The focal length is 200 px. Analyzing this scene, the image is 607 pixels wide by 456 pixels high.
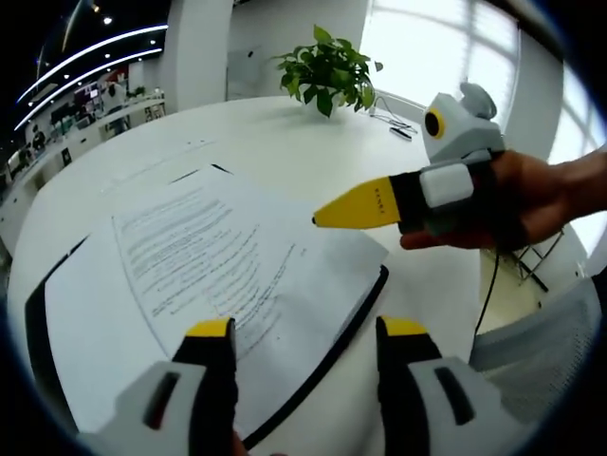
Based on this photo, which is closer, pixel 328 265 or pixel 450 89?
pixel 328 265

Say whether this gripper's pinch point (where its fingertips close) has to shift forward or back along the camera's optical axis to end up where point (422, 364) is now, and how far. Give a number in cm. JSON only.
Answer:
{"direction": "back", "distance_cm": 6.1}

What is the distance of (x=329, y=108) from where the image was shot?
0.567 metres

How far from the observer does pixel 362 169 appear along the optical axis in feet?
1.212

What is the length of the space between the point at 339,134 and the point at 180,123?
0.558 m

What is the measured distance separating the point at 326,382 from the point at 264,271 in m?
0.105

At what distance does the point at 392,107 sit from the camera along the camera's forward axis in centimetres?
174.3

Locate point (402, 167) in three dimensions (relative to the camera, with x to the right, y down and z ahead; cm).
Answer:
(23.0, -14.3, 42.2)

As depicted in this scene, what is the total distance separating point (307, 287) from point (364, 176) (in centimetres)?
25.9

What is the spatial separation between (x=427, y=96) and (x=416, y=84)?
0.566ft

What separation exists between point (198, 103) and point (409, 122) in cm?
253.6

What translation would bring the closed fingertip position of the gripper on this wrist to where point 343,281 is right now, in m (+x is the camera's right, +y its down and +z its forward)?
(0.029, -0.012, 0.051)

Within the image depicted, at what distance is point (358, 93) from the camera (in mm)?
627

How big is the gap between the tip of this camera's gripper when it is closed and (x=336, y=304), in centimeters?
4.0

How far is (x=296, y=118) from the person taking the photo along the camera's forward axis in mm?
630

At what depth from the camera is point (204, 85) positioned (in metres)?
1.915

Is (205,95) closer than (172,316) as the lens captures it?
No

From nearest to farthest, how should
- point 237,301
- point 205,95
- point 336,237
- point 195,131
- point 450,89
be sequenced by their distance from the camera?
point 237,301, point 336,237, point 195,131, point 450,89, point 205,95

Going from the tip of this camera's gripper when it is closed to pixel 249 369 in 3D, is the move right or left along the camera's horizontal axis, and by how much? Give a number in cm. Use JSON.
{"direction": "left", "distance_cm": 4.1}

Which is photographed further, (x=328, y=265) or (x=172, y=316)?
(x=328, y=265)

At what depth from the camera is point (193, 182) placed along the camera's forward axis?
0.255 m

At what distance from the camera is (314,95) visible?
1.875ft

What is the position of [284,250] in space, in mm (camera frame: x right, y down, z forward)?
(-20, 21, 186)

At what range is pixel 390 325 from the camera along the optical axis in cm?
9.1

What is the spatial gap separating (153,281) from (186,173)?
216mm

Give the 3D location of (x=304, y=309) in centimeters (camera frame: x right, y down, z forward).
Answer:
(-0.1, 6.3, 14.5)

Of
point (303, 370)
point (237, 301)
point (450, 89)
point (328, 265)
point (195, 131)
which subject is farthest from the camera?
point (450, 89)
